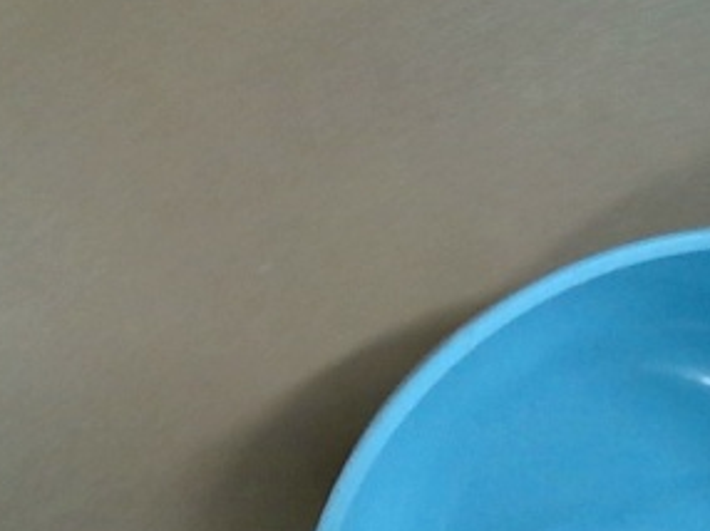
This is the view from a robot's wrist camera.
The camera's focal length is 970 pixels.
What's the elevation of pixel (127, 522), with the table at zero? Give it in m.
~0.000 m
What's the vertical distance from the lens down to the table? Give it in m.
~0.185 m
